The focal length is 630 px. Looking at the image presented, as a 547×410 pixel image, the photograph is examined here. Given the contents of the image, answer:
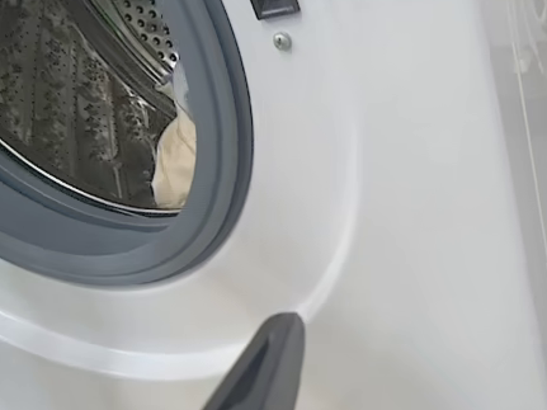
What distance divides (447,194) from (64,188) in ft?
1.23

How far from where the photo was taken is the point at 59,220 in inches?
20.70

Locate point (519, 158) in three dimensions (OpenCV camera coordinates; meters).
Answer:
(0.115, -0.022, 0.276)

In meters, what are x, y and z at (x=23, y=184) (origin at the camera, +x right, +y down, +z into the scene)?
(-0.195, -0.014, 0.549)

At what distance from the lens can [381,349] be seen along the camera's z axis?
0.36 meters

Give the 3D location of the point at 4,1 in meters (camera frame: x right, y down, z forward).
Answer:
(-0.235, -0.180, 0.620)

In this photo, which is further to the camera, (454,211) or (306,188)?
(306,188)

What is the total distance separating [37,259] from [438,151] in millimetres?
334

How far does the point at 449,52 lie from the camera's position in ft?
0.81

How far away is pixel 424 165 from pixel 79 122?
17.85 inches

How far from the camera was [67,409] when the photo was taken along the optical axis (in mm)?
572

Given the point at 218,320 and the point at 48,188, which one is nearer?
the point at 218,320

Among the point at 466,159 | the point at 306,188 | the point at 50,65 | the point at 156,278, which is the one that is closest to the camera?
the point at 466,159

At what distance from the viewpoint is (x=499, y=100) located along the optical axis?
0.832 ft

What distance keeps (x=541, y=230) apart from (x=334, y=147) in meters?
0.12

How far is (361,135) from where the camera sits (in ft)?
0.95

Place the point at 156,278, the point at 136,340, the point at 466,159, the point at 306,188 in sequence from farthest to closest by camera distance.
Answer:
the point at 136,340 → the point at 156,278 → the point at 306,188 → the point at 466,159

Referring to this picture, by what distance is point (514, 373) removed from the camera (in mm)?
331

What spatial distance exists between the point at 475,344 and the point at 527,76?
0.487 ft

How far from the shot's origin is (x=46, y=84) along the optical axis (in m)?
0.64

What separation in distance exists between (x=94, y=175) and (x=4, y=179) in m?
0.08

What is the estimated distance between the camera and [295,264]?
1.237 ft

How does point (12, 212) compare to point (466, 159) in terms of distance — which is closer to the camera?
point (466, 159)
